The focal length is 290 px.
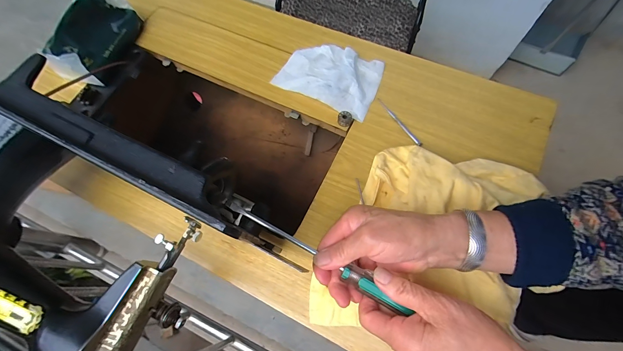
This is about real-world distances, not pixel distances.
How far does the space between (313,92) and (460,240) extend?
29.0 centimetres

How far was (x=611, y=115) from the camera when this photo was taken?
1198 millimetres

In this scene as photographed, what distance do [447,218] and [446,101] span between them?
23.2cm

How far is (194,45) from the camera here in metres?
0.51

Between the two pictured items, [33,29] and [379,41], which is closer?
[379,41]

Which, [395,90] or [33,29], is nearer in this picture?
[395,90]

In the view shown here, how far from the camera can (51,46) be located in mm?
429

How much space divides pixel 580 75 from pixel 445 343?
1547 mm

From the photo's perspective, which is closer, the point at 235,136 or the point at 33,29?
the point at 235,136

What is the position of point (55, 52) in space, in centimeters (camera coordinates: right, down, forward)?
(-37.3, -17.9, 43.1)

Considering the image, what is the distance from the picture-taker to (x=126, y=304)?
0.27m

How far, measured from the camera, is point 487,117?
42.1 cm

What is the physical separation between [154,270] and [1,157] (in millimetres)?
200

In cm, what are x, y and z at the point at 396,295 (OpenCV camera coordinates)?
(7.6, 10.6, 26.0)

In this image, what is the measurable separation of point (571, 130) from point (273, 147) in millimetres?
1277

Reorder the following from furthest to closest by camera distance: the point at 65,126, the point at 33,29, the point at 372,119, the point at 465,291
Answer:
the point at 33,29 → the point at 372,119 → the point at 465,291 → the point at 65,126

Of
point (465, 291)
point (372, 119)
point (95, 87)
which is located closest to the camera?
point (465, 291)

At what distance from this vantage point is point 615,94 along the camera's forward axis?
121.9cm

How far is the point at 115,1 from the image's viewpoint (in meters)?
0.49

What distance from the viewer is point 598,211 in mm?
260

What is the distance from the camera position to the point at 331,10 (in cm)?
97.1

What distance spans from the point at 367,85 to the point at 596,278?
348 mm

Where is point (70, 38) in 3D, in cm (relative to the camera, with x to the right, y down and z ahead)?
(-36.3, -20.6, 44.6)
